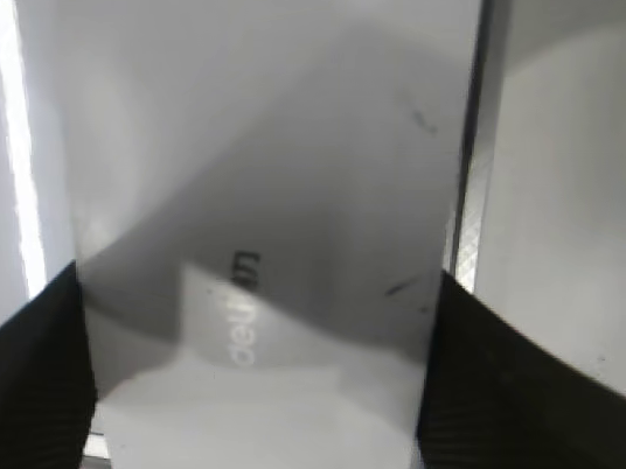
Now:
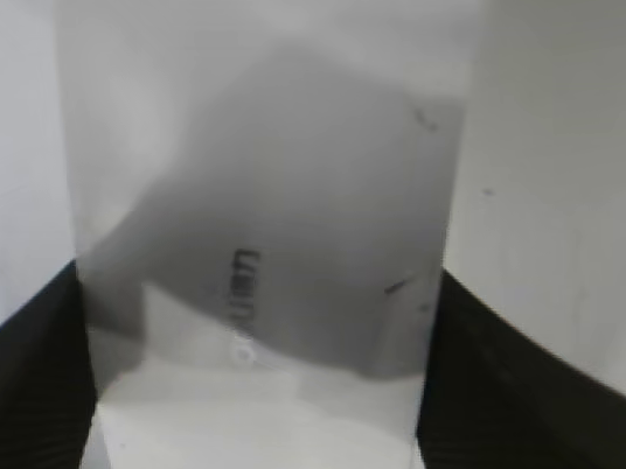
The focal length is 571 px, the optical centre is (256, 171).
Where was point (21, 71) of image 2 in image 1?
out of view
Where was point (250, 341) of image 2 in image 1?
moved
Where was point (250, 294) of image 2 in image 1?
moved
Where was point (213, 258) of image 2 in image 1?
moved
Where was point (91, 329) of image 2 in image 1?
moved
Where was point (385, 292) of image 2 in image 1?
moved
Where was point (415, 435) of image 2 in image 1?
moved
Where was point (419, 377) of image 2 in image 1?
moved
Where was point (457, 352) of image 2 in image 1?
on the gripper
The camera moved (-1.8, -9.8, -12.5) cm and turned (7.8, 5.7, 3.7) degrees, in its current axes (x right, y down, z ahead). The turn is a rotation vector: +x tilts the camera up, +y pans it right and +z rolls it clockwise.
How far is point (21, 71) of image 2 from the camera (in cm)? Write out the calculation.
Same point in image 1: out of view, so can't triangulate
Depth by eye ~ 27.0 cm
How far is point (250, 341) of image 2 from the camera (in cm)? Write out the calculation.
Same point in image 1: it moved, so can't triangulate
Depth by eye ~ 9.6 cm
